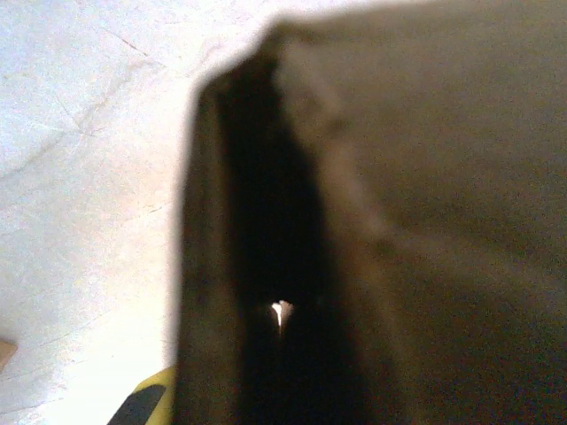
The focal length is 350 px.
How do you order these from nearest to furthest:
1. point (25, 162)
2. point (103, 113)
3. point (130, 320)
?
point (25, 162) < point (103, 113) < point (130, 320)

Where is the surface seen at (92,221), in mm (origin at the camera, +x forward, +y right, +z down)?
(235, -126, 6)

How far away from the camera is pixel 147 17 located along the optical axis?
240mm

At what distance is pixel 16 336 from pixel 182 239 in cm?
12.0

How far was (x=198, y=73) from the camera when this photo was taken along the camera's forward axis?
0.264m

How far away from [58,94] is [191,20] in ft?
0.357

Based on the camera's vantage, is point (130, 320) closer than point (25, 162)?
No

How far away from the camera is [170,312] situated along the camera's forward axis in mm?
272

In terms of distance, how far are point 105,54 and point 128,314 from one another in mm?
182

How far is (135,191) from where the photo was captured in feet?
0.813

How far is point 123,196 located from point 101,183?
16mm

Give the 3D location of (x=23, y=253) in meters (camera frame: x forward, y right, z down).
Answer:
(0.215, -0.159, 0.025)

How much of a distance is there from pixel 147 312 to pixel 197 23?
0.222 meters

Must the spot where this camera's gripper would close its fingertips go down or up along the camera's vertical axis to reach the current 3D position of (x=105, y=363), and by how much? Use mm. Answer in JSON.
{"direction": "down", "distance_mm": 73}

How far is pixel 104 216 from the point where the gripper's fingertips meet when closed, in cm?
19.2

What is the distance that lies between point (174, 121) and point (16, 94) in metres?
0.096

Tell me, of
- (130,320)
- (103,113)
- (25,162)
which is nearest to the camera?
(25,162)

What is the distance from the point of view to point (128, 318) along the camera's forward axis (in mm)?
254

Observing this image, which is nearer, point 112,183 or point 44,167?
point 44,167

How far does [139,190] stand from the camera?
25.0cm

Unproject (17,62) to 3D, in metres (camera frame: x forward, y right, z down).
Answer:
(0.204, -0.155, -0.090)

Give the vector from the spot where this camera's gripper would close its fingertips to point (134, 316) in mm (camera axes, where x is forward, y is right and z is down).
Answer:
(163, -108, 41)

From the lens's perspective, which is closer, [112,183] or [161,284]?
[112,183]

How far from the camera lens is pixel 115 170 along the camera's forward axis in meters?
0.239

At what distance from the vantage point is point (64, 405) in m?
0.236

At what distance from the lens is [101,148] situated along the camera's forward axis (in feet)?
0.765
